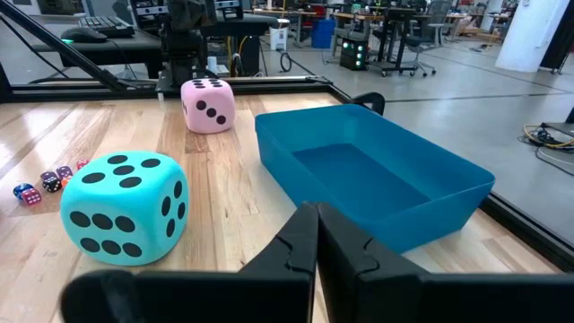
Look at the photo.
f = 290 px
In a NumPy image array indexed as img[row, col] with row 0 at the top, is the row index of the red die at column 30, row 196 smaller than that of the pink die at column 208, row 102?
No
One person says the red die at column 30, row 196 is left of the turquoise die at column 124, row 205 in the camera view; another says right. Which word did the mistaken person use: right or left?
Right
Suppose the left side of the image were blacked out. Would the red die at column 30, row 196 be hidden?
Yes
Were the photo reflected across its vertical midline, where would the turquoise die at column 124, row 205 end up, right or left?
Right
